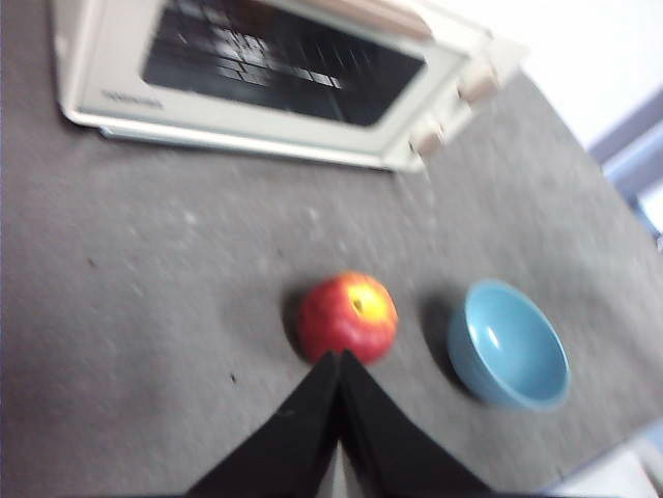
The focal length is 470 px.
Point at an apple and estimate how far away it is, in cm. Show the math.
Position in the image: (349, 314)
Edge pixels: (295, 316), (397, 318)
Size in the image = sqrt((397 - 295)^2 + (318 - 316)^2) = 102 px
Physical size ≈ 7.8 cm
Depth = focal length * physical size / size in the image = 470 * 7.8 / 102 = 35.9 cm
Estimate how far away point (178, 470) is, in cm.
27.7
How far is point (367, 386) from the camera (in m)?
0.098
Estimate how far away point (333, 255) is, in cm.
44.5
